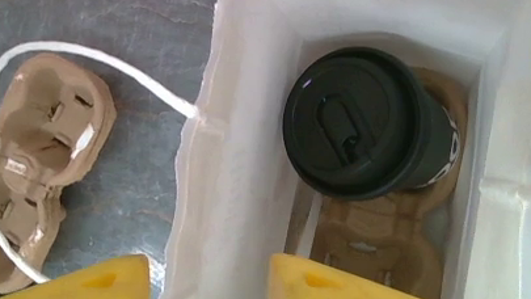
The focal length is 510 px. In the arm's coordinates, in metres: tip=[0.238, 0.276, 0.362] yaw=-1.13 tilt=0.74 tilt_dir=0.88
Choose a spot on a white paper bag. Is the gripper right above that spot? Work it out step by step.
White paper bag: at (243, 38)
Where the gripper would land: (363, 211)
Offset right in the image ≈ -0.026 m
Offset up in the image ≈ 0.079 m
Image right, in the arm's axes = (cos(yaw), sin(yaw)) = (cos(-1.13), sin(-1.13)) = (0.427, -0.904)
Image up, in the arm's axes = (-sin(yaw), cos(yaw)) = (0.904, 0.427)
Move = offset right × image right + offset up × image up = -0.026 × (0.427, -0.904) + 0.079 × (0.904, 0.427) = (0.060, 0.057) m
Goal = tip + move = (0.238, 0.276) + (0.060, 0.057) = (0.298, 0.333) m
Distance to move = √(0.060² + 0.057²) = 0.083 m
Lined up (within 0.02 m)? 0.083 ≥ 0.02, so no
